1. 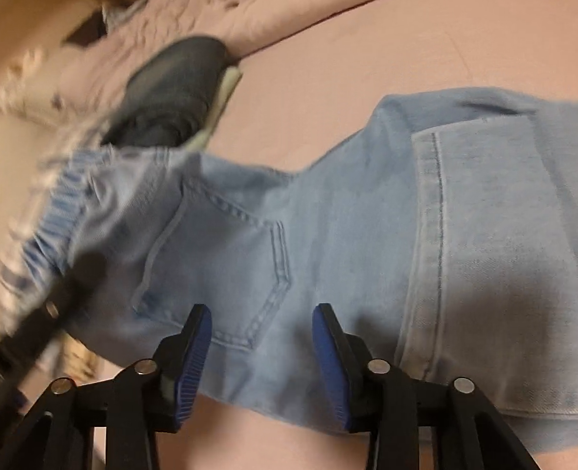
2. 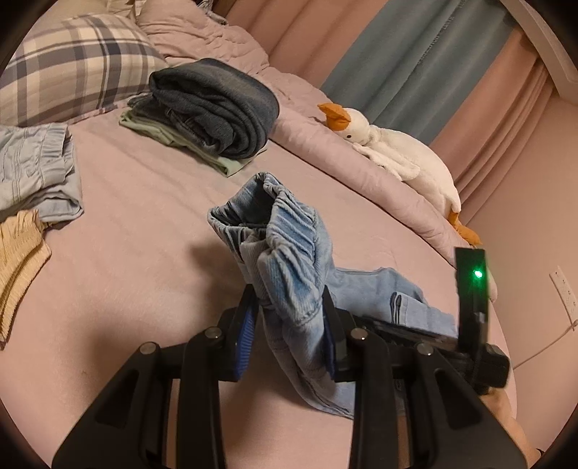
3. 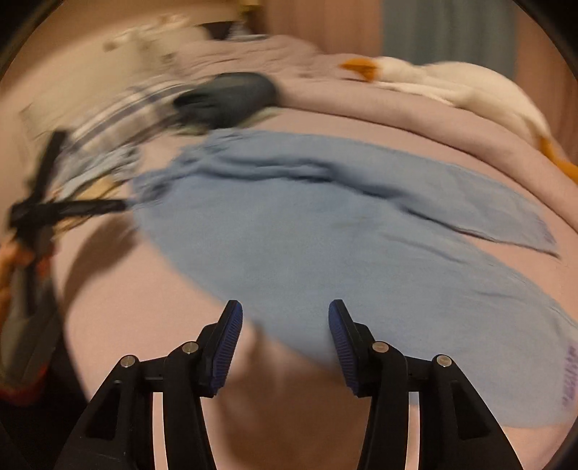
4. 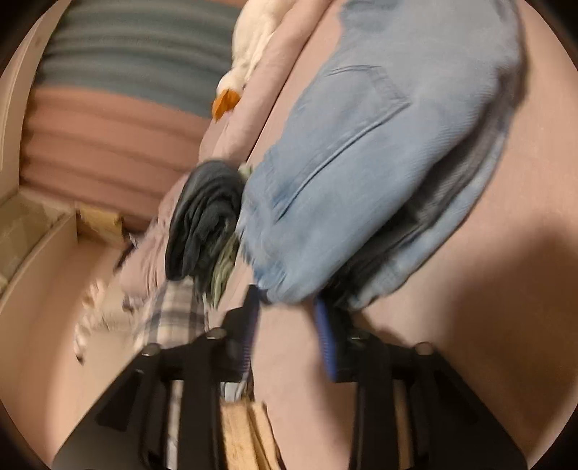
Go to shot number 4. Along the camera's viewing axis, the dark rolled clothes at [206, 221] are 12 in out.
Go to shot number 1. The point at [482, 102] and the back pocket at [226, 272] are 8 in apart.
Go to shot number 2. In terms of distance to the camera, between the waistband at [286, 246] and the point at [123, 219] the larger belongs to the point at [123, 219].
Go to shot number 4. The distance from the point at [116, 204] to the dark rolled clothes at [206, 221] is 55 in.
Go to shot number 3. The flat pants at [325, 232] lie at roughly 8 in from the camera.
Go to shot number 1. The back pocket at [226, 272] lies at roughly 7 in from the camera.
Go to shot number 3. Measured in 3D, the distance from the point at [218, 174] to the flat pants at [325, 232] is 7 in.
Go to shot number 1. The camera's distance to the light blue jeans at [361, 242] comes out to 6 in.
